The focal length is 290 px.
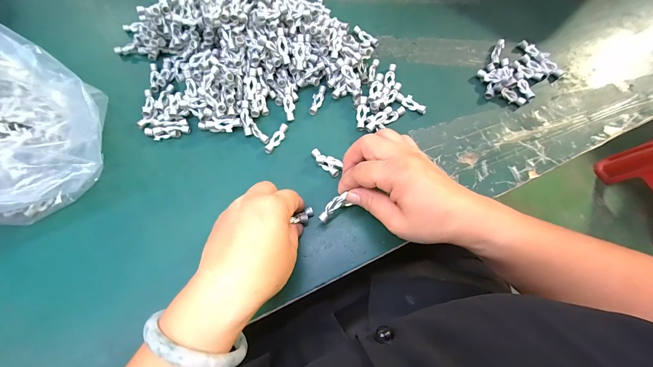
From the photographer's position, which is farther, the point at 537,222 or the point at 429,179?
the point at 537,222

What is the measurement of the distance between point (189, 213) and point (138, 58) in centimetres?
22.4

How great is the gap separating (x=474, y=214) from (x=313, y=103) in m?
0.208

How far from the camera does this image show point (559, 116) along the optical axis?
0.328 metres

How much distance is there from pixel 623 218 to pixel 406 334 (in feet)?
4.445

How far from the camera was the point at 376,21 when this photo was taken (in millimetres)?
377

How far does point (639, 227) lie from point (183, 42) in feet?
4.972

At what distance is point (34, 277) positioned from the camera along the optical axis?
275 millimetres

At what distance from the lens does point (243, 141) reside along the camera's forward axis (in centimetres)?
32.3

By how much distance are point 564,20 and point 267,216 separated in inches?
18.02

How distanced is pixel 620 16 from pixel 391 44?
0.306 metres

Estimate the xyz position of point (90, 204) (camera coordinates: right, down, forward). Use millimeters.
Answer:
(-250, 22, 306)

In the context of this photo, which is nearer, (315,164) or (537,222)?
(537,222)

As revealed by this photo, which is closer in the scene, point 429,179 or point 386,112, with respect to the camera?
point 429,179

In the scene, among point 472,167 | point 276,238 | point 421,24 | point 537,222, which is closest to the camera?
point 276,238

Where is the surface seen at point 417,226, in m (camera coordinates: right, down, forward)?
(0.071, 0.033, 0.222)

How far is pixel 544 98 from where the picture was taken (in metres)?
0.338

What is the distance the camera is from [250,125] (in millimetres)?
320

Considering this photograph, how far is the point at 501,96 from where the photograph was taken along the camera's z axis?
0.333 metres

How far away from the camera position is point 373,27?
373 mm

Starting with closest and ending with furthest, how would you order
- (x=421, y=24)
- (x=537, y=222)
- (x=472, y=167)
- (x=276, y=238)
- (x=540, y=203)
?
(x=276, y=238)
(x=537, y=222)
(x=472, y=167)
(x=421, y=24)
(x=540, y=203)

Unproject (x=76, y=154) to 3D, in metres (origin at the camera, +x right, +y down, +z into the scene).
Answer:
(-0.227, -0.027, 0.262)

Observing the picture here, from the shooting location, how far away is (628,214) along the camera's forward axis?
1053 millimetres
